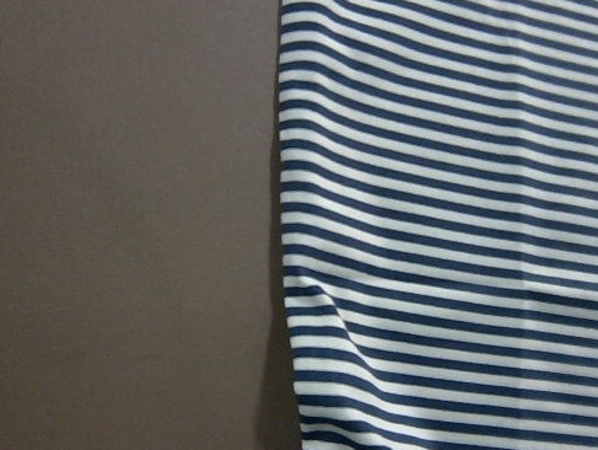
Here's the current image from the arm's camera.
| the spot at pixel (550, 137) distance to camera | 7.9 in |
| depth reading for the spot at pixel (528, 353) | 7.3 in |
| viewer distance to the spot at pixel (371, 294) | 7.0 in |
